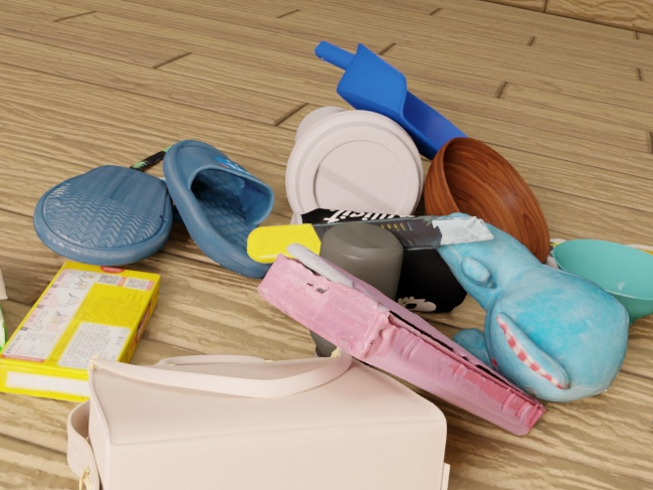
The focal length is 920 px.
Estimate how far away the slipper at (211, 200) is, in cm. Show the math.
Opposite edges: (171, 146), (262, 277)
Real span across the view ≈ 14.6 cm
Span in the image = √((262 − 171)² + (277 − 146)²) = 160 px
Distance = focal length × real span ÷ span in the image = 920 × 14.6 ÷ 160 = 84.0 cm
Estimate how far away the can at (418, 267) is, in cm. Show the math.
Opposite edges: (321, 209), (448, 313)
Real span across the view ≈ 13.8 cm
Span in the image = √((448 − 321)² + (313 − 209)²) = 164 px
Distance = focal length × real span ÷ span in the image = 920 × 13.8 ÷ 164 = 77.4 cm
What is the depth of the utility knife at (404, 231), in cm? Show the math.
Opposite edges: (246, 245), (488, 227)
Real span across the view ≈ 18.2 cm
Span in the image = √((488 − 246)² + (245 − 227)²) = 243 px
Distance = focal length × real span ÷ span in the image = 920 × 18.2 ÷ 243 = 68.9 cm
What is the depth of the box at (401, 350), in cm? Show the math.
Opposite edges: (271, 265), (531, 430)
Real span across the view ≈ 19.2 cm
Span in the image = √((531 − 271)² + (430 − 265)²) = 308 px
Distance = focal length × real span ÷ span in the image = 920 × 19.2 ÷ 308 = 57.4 cm
